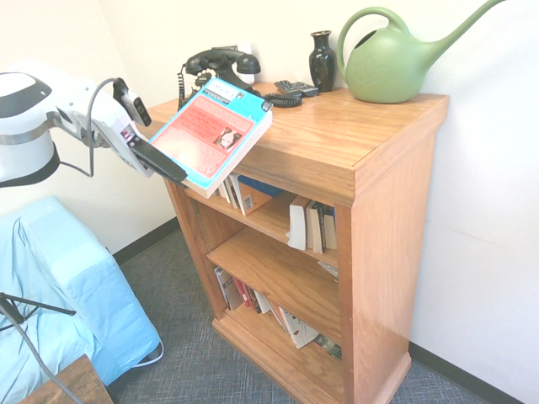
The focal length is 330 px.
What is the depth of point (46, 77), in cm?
53.6
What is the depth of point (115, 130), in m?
0.481
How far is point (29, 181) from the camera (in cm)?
56.7
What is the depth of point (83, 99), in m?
0.468
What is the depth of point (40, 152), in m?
0.544
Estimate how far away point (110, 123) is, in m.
0.463
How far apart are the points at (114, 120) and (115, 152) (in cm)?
15.6
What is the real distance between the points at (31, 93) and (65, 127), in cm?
6.6
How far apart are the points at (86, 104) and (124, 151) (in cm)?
9.6
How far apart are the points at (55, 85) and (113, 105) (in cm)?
15.6
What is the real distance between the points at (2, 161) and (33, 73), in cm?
14.9
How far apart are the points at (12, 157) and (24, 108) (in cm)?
8.9
